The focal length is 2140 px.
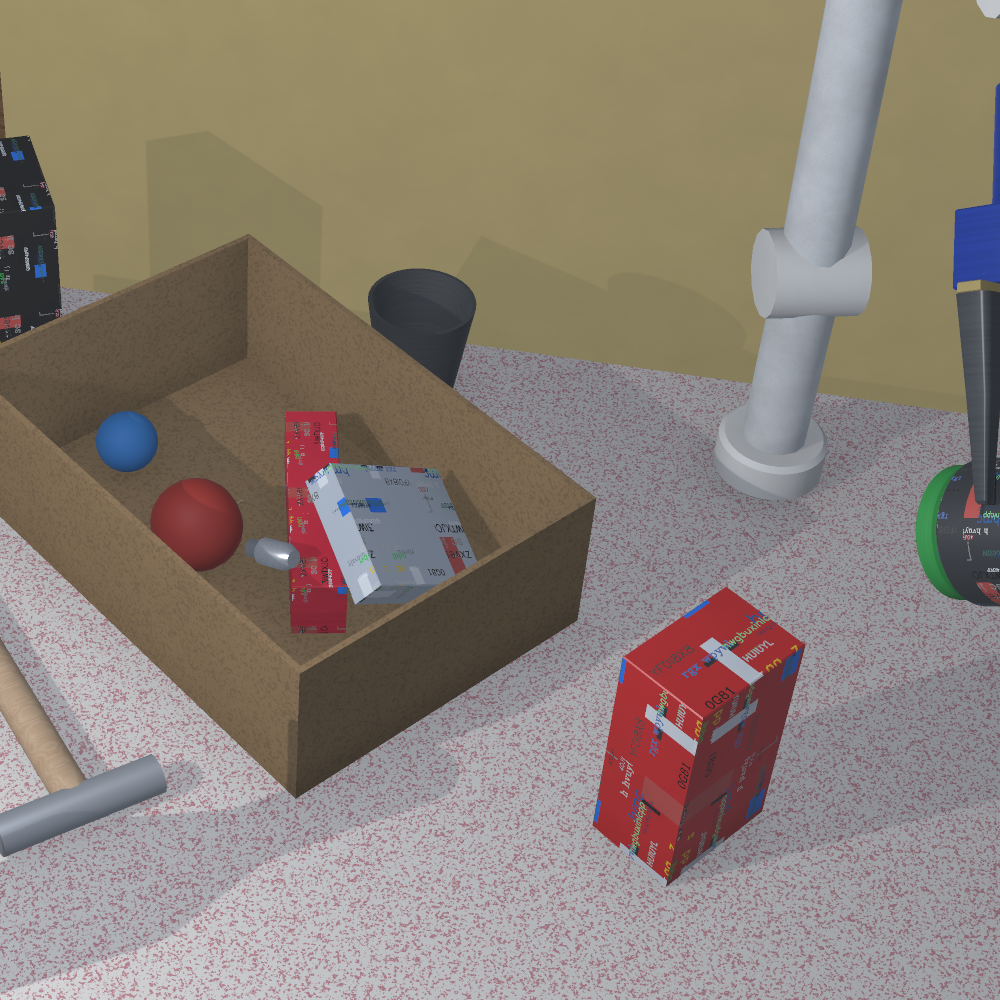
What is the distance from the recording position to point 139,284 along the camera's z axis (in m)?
1.590

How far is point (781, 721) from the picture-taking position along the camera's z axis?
1.356 meters

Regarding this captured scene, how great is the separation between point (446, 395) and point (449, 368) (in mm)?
142

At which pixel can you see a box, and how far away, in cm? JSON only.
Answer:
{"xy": [306, 529], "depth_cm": 151.2}

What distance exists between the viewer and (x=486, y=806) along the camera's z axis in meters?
1.406

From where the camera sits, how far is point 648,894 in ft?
4.477

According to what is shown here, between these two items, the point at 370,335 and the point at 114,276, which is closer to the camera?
the point at 370,335

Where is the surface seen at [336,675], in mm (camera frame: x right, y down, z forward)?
(-103, 111, 1348)

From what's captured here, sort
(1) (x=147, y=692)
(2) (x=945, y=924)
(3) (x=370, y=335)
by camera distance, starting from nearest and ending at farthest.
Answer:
1. (2) (x=945, y=924)
2. (1) (x=147, y=692)
3. (3) (x=370, y=335)

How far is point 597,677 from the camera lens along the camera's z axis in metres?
1.500

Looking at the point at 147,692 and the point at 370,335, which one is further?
the point at 370,335

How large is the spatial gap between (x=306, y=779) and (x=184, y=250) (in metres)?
0.757

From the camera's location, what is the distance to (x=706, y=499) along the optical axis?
5.404 feet

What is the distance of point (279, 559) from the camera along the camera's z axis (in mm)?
1471

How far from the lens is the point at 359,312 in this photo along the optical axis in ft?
6.653

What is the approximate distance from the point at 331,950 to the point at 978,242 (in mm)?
572

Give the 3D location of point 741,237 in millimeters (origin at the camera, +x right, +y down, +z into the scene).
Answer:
(217, -235, 1921)

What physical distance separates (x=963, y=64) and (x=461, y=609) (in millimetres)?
701
